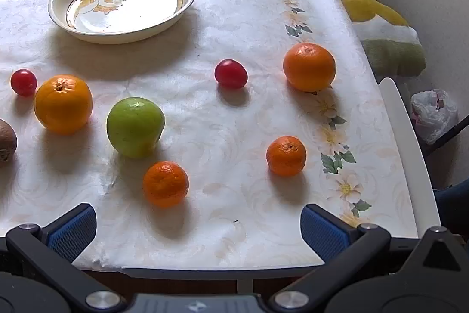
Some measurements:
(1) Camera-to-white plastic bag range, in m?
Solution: 0.659 meters
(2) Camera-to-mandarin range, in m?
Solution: 0.242 meters
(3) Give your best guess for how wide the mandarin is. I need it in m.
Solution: 0.036 meters
